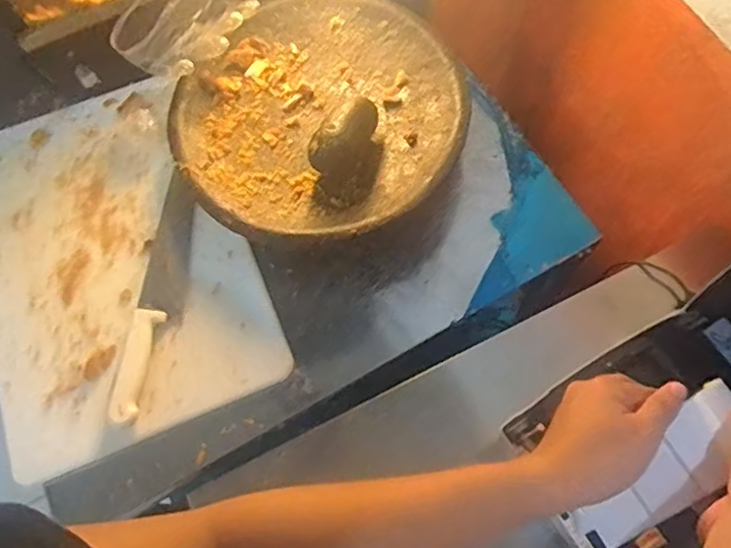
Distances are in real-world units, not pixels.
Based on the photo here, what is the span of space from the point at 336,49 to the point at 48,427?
539 millimetres

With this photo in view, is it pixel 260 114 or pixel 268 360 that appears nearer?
pixel 268 360

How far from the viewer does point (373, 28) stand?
2.491 feet

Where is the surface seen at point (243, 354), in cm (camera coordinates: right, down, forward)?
(-13.1, 8.6, 66.3)

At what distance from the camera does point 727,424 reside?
470mm

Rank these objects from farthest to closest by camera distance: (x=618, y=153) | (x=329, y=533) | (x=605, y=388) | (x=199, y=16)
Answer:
(x=618, y=153)
(x=199, y=16)
(x=605, y=388)
(x=329, y=533)

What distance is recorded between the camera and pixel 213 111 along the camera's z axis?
722mm

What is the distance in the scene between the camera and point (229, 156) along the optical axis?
70.6 cm

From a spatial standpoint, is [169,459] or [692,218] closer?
[169,459]

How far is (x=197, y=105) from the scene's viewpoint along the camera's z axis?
72.1cm

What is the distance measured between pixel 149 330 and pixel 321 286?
190 millimetres

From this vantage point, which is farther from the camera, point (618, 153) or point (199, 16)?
point (618, 153)

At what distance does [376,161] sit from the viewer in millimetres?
684

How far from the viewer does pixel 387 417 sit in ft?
2.15

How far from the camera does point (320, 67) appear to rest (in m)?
0.76

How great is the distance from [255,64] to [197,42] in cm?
7.3

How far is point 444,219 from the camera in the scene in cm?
72.0

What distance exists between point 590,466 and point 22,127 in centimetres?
75.9

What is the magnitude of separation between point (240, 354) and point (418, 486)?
0.30 metres

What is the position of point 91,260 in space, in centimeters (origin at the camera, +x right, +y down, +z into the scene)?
(-31.6, -1.6, 71.2)

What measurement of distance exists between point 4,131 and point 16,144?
0.02m

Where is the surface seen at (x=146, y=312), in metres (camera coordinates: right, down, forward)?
(-0.233, 0.041, 0.657)

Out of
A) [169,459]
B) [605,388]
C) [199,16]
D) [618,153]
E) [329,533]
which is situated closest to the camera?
[329,533]
